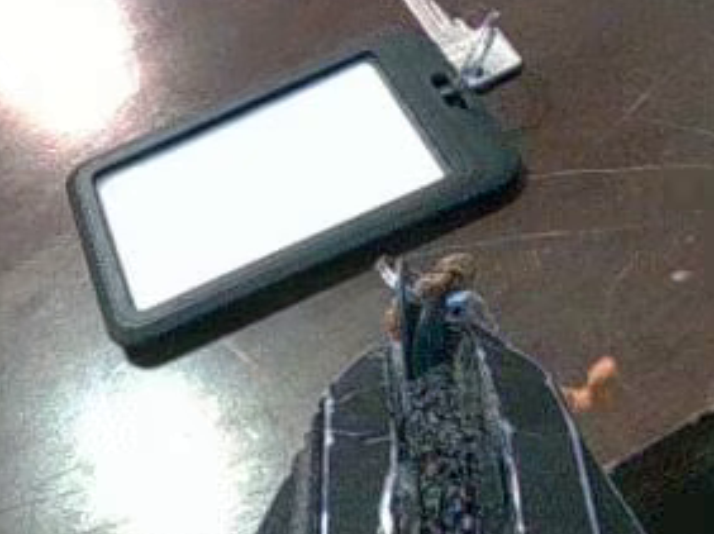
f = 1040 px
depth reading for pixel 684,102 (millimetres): 239
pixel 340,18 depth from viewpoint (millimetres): 283
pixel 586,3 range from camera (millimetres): 266
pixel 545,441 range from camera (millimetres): 86
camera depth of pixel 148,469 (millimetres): 209
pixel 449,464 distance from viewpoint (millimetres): 85
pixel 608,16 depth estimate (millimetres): 261
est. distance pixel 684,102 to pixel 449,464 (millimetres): 176
